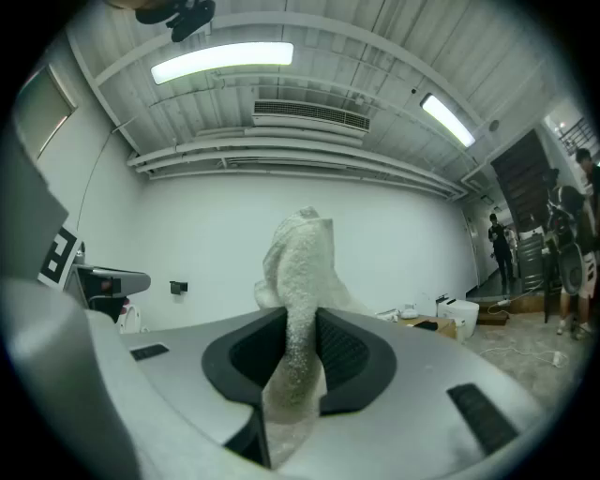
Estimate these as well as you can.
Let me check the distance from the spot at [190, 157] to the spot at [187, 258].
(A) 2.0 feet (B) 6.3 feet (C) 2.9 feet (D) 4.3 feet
(D)
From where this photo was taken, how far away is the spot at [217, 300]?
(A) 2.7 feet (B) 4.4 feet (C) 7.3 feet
(B)
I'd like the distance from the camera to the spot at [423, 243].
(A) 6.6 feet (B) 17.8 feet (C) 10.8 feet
(A)
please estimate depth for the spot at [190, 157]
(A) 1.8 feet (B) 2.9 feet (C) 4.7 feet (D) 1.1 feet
(C)
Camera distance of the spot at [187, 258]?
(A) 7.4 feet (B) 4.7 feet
(B)
